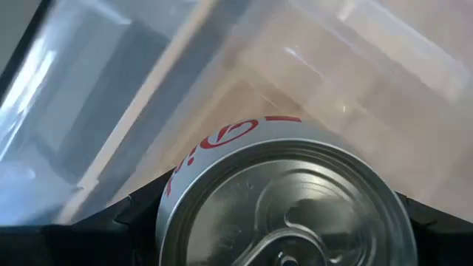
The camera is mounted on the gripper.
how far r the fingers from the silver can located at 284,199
4.1 centimeters.
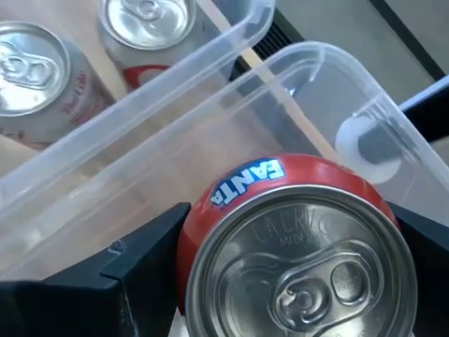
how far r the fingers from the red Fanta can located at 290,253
3.3 centimeters.
